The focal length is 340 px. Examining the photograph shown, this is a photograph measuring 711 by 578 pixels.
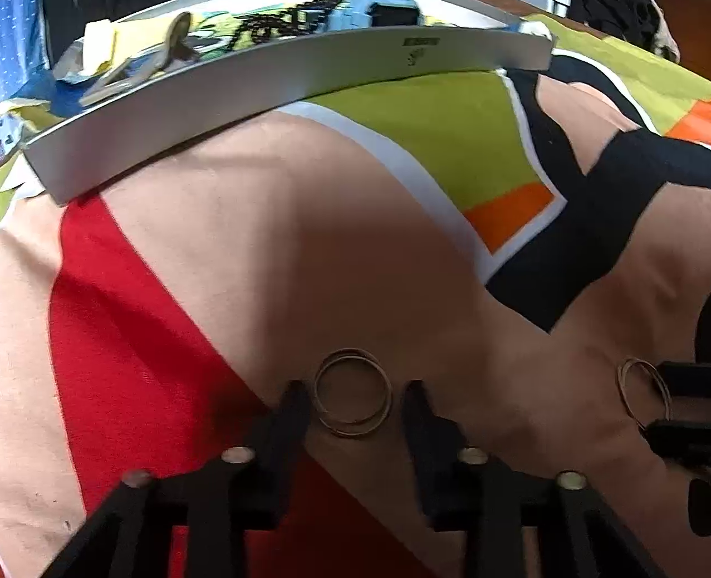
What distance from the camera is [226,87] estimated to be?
109mm

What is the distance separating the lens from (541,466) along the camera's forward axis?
0.096 meters

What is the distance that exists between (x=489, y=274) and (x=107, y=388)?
160 millimetres

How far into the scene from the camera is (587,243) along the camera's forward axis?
0.466 feet

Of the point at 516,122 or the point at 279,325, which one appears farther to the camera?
the point at 516,122

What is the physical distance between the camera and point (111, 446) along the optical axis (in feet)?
0.285

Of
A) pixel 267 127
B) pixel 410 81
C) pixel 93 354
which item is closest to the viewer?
pixel 93 354

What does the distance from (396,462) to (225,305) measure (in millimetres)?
84

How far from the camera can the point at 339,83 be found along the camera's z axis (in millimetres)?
137

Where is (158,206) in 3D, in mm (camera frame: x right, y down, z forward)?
(-78, -34, 117)

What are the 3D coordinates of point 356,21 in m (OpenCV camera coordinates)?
(0.001, -0.128, 0.127)

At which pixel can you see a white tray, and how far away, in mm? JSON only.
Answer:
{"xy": [294, 77], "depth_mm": 122}

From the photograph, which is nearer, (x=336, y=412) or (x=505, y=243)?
(x=336, y=412)

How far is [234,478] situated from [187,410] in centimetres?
4.7

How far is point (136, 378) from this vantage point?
10.0 centimetres

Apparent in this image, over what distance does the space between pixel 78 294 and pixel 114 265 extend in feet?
0.064

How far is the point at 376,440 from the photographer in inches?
4.43

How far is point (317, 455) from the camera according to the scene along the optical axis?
0.108 meters

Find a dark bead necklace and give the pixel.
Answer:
(289, 20)
